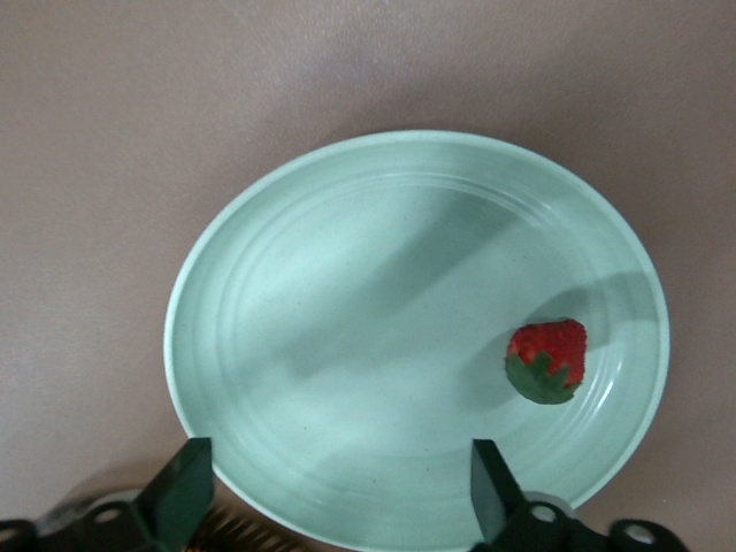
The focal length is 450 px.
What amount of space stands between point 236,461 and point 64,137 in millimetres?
154

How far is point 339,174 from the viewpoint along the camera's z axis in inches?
6.33

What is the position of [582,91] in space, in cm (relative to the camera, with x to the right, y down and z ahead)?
(7.5, -6.7, 15.7)

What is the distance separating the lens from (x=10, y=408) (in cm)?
22.8

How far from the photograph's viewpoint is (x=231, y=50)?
157 mm

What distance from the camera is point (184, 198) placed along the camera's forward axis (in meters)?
0.179

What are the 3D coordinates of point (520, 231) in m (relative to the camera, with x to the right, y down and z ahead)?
(0.057, -0.019, 0.171)

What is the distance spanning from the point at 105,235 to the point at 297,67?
10.7cm

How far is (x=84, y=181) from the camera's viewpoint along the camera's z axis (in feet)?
0.586

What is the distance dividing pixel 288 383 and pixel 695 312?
0.180m

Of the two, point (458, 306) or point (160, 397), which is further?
point (160, 397)

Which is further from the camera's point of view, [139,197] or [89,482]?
[89,482]

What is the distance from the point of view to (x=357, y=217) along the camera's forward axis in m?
0.174

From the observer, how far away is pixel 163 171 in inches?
6.91

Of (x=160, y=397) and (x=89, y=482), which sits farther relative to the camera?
(x=89, y=482)

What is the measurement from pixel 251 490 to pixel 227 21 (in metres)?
0.196

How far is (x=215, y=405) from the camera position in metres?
0.199

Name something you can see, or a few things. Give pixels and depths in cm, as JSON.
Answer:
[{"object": "plate", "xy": [344, 300], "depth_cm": 18.8}]
